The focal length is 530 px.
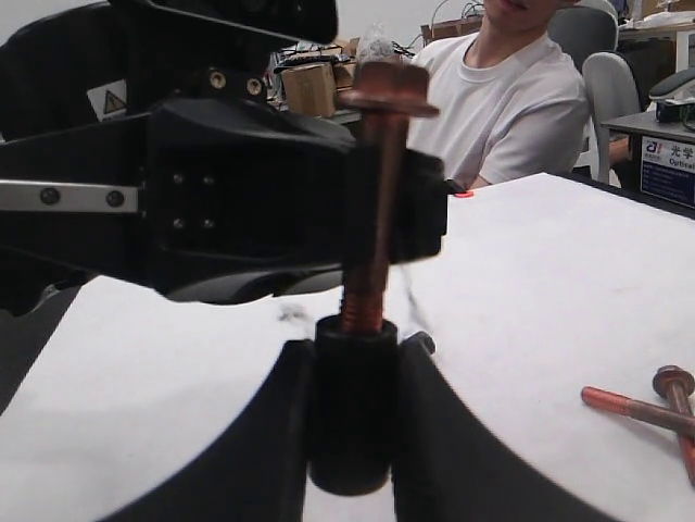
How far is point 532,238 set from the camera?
0.515 m

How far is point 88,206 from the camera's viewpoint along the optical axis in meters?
0.138

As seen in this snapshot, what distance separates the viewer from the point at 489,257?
0.491 m

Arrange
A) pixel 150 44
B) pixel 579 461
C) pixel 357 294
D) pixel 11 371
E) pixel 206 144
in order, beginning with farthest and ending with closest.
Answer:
pixel 11 371 → pixel 579 461 → pixel 150 44 → pixel 206 144 → pixel 357 294

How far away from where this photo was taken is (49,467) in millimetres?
313

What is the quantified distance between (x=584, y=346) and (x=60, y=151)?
12.57 inches

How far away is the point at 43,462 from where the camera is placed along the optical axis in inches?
12.50

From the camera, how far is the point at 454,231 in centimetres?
57.0

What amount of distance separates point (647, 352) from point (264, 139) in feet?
1.007

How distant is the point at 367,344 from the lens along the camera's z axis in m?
0.099

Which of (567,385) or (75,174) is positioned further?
(567,385)

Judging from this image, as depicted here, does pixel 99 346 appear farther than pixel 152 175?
Yes

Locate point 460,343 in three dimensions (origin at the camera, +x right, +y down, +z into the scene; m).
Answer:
(0.074, 0.075, 0.367)

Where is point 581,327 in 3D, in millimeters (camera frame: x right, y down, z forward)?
(156, 63, 363)

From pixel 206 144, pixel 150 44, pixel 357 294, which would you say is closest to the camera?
pixel 357 294

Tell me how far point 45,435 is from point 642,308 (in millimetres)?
412

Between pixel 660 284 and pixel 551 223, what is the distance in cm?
15.7

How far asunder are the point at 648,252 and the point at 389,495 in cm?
32.4

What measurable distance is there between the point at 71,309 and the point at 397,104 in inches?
21.06

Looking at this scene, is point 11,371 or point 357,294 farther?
point 11,371

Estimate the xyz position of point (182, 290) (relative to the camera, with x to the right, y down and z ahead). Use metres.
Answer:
(-0.045, 0.014, 0.138)

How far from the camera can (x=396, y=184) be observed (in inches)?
3.69

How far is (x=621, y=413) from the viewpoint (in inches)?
10.89
